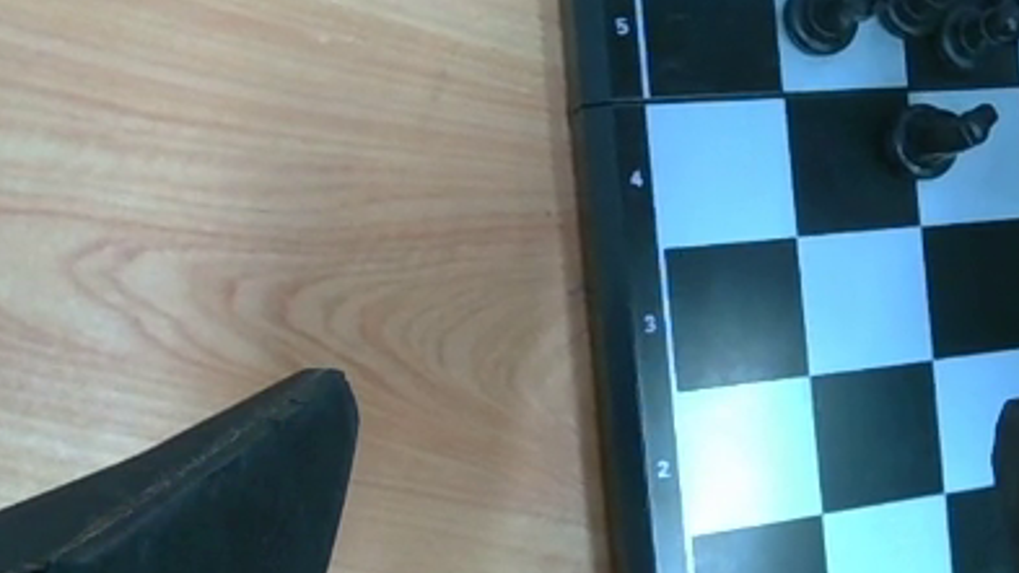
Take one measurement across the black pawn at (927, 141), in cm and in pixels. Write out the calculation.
Physical size ≈ 2.1 cm
Endpoints: (890, 141), (983, 141)
Size in pixels = 983 - 890 = 93 px
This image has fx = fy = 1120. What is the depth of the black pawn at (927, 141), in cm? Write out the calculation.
Depth = focal length * physical size / size in pixels = 1120 * 2.1 / 93 = 25.3 cm
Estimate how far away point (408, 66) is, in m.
0.246
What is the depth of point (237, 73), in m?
0.235
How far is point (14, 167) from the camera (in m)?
0.222
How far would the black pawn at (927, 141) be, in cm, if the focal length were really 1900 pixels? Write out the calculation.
Depth = focal length * physical size / size in pixels = 1900 * 2.1 / 93 = 42.9 cm
